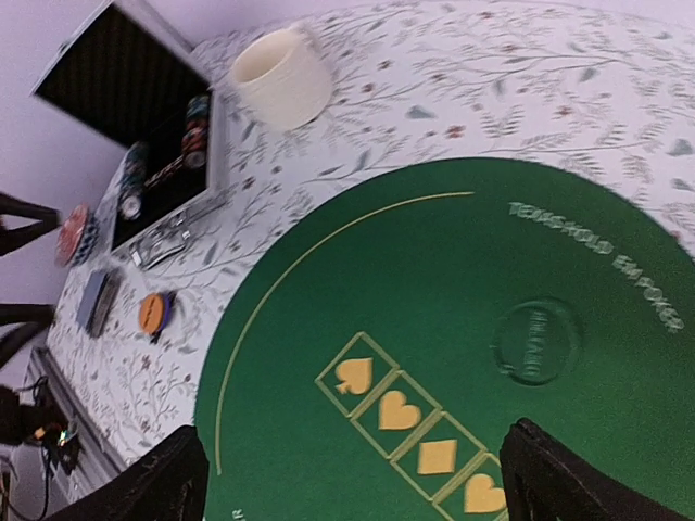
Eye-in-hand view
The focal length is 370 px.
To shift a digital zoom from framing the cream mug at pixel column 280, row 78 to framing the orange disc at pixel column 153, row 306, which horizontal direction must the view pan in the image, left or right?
Left
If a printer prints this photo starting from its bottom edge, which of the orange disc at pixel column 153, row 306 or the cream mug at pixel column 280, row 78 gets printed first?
The orange disc
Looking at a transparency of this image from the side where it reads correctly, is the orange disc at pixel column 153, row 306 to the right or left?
Left
